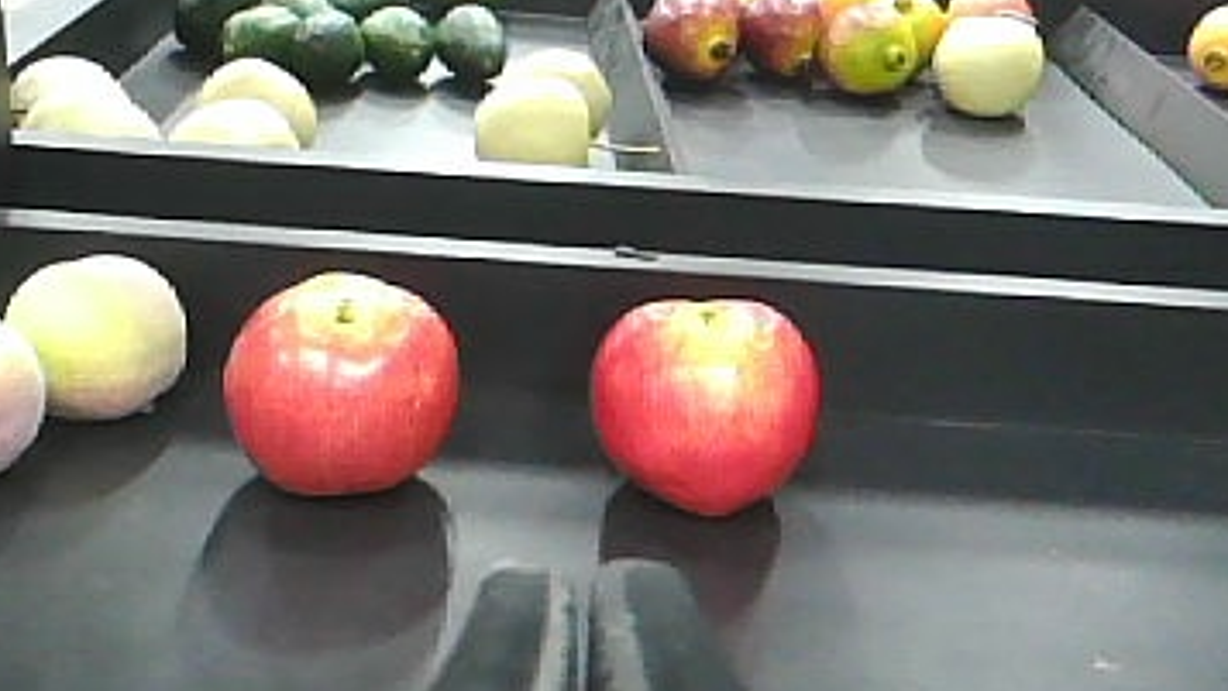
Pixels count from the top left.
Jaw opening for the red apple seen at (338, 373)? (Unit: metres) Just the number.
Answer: 0.097
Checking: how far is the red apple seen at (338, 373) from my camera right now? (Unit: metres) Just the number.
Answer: 0.690
